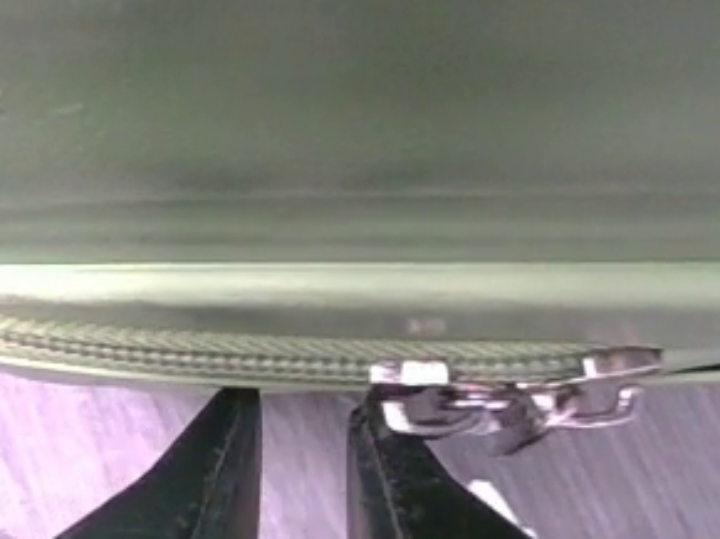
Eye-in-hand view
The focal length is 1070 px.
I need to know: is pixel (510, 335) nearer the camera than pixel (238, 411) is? yes
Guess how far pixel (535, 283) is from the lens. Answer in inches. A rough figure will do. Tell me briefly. The camera sees pixel (535, 283) at a depth of 4 in.
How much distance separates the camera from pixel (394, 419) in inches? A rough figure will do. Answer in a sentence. Seen from the camera, pixel (394, 419) lies at a depth of 5 in.
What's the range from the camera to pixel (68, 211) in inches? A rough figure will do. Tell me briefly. The camera's distance to pixel (68, 211) comes out to 3 in.
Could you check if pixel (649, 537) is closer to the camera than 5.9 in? no
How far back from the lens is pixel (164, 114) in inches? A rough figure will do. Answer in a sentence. In this image, the depth of pixel (164, 114) is roughly 3 in.
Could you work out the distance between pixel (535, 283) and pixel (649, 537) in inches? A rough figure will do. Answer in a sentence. The segment joining pixel (535, 283) and pixel (649, 537) has a length of 6 in.
